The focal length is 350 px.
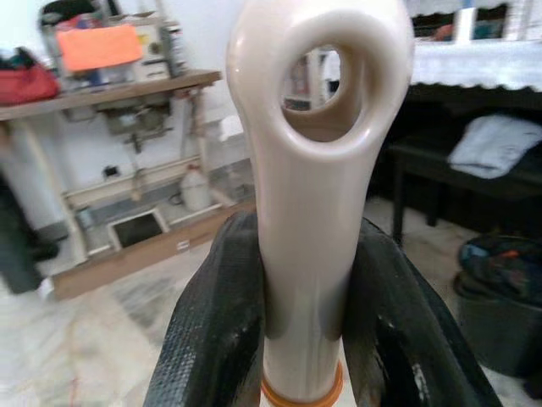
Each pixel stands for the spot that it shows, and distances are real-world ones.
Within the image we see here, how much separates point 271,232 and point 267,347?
37mm

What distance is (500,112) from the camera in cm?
95.9

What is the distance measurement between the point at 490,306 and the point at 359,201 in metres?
0.95

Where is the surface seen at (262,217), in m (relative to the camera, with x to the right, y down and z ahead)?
(-0.003, 0.003, 0.067)

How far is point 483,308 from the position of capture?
33.08 inches

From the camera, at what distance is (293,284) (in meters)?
0.07

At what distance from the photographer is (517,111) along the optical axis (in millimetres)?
948

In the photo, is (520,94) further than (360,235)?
Yes

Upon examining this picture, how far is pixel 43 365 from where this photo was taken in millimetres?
1013

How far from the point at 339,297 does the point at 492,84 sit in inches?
41.35

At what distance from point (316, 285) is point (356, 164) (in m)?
0.03

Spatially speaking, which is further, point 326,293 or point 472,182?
point 472,182

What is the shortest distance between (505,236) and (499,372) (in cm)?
35.4

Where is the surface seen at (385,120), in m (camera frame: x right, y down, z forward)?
(0.020, -0.015, 0.064)

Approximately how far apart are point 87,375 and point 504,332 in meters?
1.12

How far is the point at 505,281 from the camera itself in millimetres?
830

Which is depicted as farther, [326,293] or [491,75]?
[491,75]

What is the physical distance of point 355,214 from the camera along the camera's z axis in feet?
0.22

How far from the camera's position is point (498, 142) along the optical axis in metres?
0.91

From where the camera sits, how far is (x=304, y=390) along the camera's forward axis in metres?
0.09

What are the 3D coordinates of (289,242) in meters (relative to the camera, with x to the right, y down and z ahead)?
(0.002, 0.008, 0.065)
